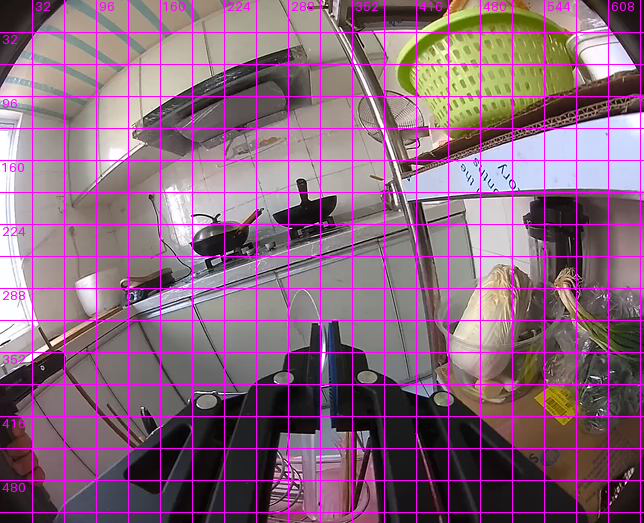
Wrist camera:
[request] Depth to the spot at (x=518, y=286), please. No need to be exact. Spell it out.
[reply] Thirty-three centimetres.
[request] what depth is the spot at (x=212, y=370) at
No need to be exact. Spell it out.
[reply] One hundred one centimetres.
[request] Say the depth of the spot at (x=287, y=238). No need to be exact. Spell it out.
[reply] One hundred forty-two centimetres.
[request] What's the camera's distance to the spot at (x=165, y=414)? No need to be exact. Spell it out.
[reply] Eighty-eight centimetres.
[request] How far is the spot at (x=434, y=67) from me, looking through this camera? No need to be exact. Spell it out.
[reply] Fourteen centimetres.
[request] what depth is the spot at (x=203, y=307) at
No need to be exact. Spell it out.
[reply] Ninety-four centimetres.
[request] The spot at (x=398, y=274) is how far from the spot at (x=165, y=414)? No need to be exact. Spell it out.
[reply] One hundred twenty-nine centimetres.
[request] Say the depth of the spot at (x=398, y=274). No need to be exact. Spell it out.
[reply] Ninety-two centimetres.
